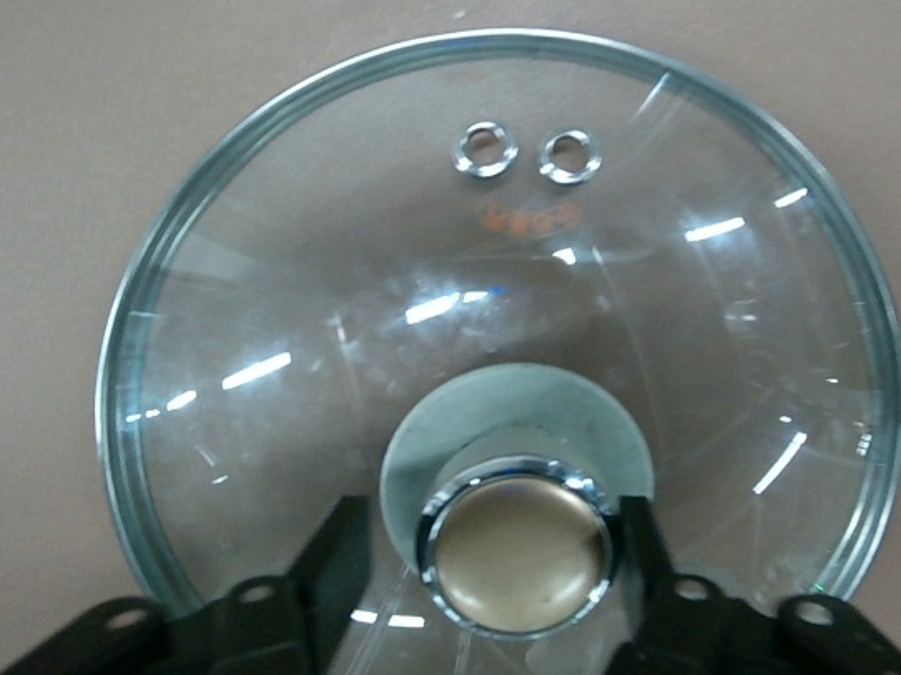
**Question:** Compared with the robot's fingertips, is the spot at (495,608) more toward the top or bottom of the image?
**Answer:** bottom

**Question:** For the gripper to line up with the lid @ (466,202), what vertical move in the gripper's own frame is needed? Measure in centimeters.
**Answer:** up by 8.3 cm

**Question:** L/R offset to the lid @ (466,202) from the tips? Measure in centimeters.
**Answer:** left by 0.9 cm

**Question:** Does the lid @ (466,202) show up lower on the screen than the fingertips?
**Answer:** no

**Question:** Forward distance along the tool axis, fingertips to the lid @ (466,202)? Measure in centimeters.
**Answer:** approximately 2.9 cm

